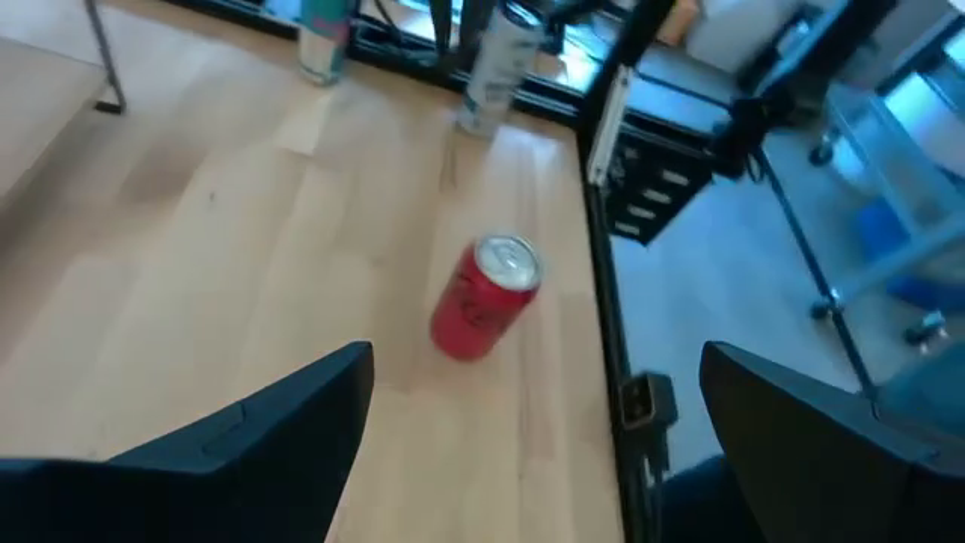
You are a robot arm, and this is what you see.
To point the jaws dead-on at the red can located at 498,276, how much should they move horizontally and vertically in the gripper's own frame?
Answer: 3 mm to the left, then 65 mm down
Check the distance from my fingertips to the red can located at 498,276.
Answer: 243 mm
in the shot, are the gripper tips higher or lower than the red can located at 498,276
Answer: lower
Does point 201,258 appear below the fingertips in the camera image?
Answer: no
